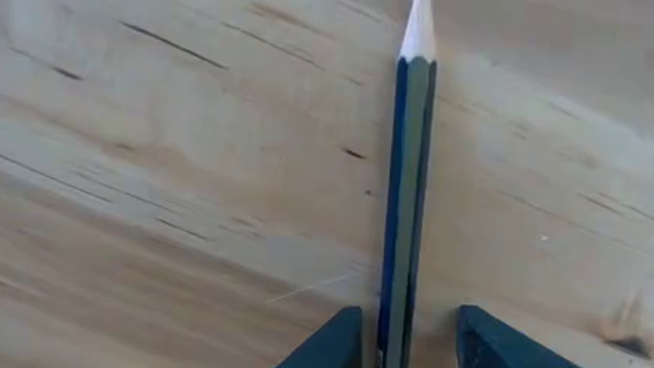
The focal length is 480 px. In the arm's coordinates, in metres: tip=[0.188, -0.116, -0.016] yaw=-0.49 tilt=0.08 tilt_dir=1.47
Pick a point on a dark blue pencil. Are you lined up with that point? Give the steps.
Dark blue pencil: pixel (399, 229)
Spot straight below the gripper: (417, 325)
Error right in the image ≈ -0.005 m
Error up in the image ≈ 0.024 m
Image right, in the arm's axes = (cos(yaw), sin(yaw)) = (cos(-0.49), sin(-0.49)) = (0.882, -0.471)
Image up, in the arm's axes = (-sin(yaw), cos(yaw)) = (0.471, 0.882)
Move = error right × image right + error up × image up = -0.005 × (0.882, -0.471) + 0.024 × (0.471, 0.882) = (0.007, 0.024) m
Goal = tip + move = (0.188, -0.116) + (0.007, 0.024) = (0.195, -0.092) m
Length of the move = √(0.007² + 0.024²) = 0.025 m
Lined up (within 0.02 m)? 0.025 ≥ 0.02, so no
